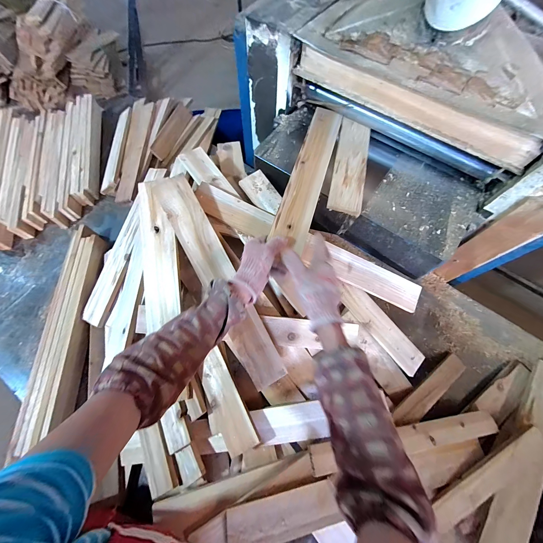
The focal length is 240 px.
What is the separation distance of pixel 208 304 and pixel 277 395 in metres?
0.292

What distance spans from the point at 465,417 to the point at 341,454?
0.478 m

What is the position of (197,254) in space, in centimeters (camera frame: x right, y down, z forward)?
(-16.4, -3.9, 52.8)

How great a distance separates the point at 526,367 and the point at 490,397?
14.0 cm

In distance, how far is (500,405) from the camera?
2.047ft

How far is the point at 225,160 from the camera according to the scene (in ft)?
2.342

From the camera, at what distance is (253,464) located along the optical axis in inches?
19.90

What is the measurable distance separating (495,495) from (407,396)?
0.789ft

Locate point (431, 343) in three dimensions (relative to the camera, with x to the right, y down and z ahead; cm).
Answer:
(46.9, 20.9, 69.7)

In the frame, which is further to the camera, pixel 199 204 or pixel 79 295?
pixel 79 295

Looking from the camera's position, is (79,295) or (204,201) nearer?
(204,201)

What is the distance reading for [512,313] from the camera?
1240 millimetres

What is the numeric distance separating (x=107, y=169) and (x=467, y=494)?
4.474 ft

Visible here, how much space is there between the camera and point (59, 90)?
164.9 cm

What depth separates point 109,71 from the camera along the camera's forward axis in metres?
1.633

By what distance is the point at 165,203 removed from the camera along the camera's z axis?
20.55 inches

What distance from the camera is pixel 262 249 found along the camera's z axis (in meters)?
0.433

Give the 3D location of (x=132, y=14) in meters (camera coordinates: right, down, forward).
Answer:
(-0.808, -1.497, 1.388)

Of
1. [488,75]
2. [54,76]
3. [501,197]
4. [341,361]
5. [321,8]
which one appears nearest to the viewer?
[341,361]

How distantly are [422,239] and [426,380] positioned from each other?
14.74 inches

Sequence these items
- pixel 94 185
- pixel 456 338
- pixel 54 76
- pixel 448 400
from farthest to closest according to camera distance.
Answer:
1. pixel 54 76
2. pixel 94 185
3. pixel 456 338
4. pixel 448 400

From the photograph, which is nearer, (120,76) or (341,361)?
(341,361)

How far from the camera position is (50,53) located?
1.447m
